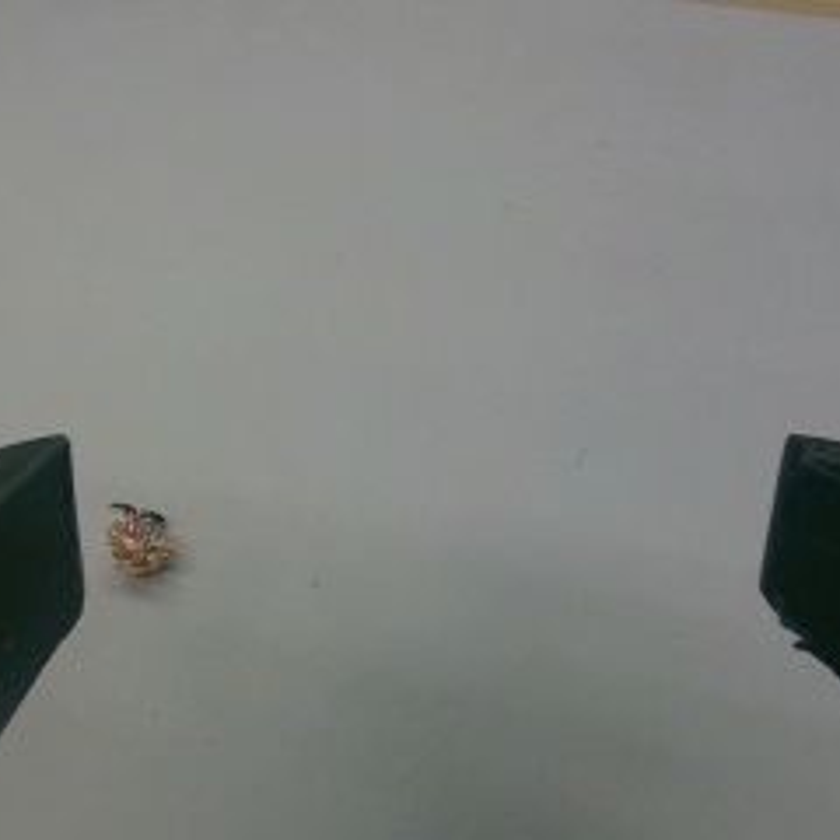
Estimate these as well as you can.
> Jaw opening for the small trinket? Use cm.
about 1.3 cm
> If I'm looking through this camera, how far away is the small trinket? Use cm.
about 16.9 cm
